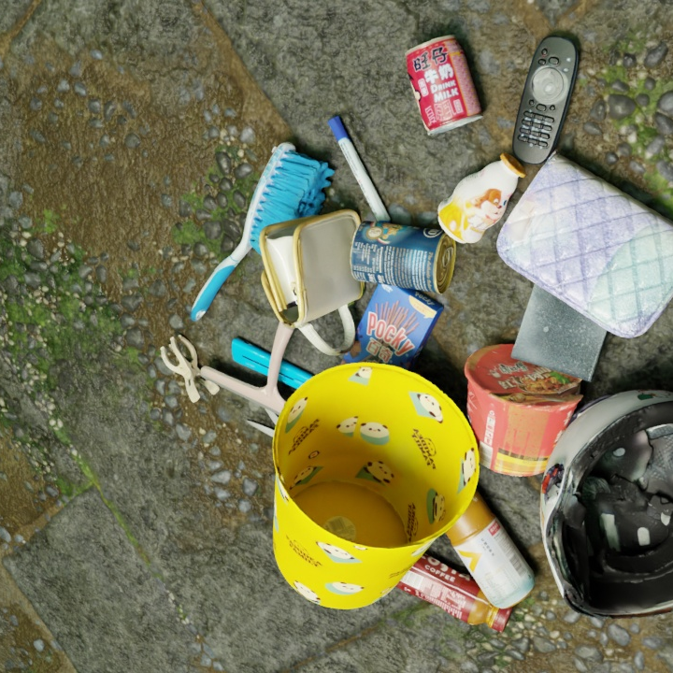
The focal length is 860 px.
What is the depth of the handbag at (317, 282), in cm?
103.8
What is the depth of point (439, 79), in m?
0.92
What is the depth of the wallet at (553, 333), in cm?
97.6
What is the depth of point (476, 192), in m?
0.94
